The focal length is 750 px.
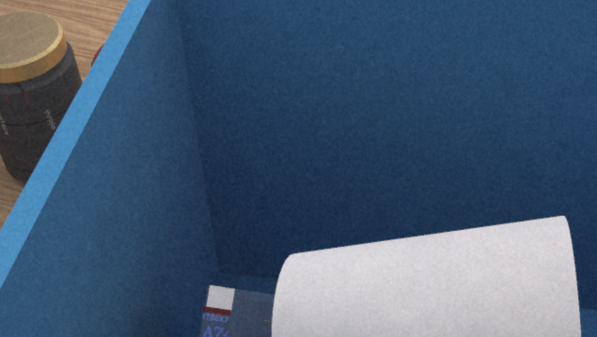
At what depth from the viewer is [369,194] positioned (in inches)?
16.01

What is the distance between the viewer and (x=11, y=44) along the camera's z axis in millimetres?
478

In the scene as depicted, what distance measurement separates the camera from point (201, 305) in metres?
0.435

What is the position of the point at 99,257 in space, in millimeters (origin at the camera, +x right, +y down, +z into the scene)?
(-72, 32, 270)

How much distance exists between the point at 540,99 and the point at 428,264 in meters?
0.149

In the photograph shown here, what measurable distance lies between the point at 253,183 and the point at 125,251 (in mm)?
126

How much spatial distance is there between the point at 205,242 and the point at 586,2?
239mm

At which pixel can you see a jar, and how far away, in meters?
(22, 84), 0.475 meters

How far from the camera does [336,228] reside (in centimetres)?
43.0

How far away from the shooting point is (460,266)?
226 mm

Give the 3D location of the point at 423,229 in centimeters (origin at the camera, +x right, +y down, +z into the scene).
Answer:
(7.0, 3.4, 42.0)

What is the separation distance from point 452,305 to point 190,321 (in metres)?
0.223

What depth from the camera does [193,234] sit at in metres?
0.402

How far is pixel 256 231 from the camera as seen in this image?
1.449ft

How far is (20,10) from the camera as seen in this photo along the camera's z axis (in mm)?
707
